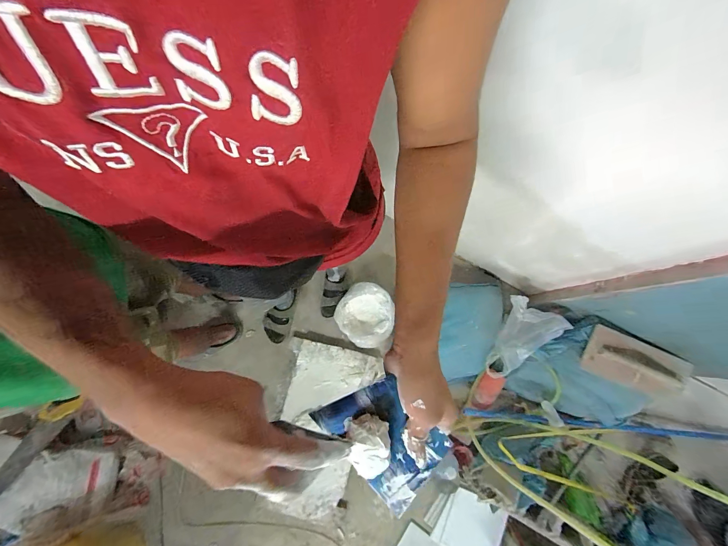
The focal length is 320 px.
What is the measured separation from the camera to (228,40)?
0.14m

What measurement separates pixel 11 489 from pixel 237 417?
1.39 m

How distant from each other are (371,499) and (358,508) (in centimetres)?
5.3

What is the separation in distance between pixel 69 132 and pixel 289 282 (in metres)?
0.29

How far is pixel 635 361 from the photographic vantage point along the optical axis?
3.217 feet

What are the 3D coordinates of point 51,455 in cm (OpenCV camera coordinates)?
(-103.7, 60.3, 104.6)

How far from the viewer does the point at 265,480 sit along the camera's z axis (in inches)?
9.08

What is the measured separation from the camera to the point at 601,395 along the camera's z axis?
3.406ft

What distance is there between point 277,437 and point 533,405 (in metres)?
1.25

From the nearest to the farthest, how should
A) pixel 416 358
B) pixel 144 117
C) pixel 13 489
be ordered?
pixel 144 117 < pixel 416 358 < pixel 13 489

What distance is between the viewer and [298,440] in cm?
23.8

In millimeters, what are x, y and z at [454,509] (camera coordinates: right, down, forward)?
(320, 839, 1118)

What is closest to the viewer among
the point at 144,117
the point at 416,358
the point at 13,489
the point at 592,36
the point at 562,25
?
the point at 144,117

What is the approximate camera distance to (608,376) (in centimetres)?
97.3

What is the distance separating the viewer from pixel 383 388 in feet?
1.09

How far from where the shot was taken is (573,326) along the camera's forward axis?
40.14 inches

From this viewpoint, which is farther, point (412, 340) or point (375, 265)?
point (375, 265)

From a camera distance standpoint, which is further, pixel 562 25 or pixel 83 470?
pixel 83 470

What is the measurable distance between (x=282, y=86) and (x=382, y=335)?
1.09 meters

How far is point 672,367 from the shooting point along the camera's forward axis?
957 mm

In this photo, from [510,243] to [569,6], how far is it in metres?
0.77

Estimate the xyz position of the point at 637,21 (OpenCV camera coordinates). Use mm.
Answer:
(274, -252, 316)

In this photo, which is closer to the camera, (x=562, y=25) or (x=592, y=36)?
(x=592, y=36)
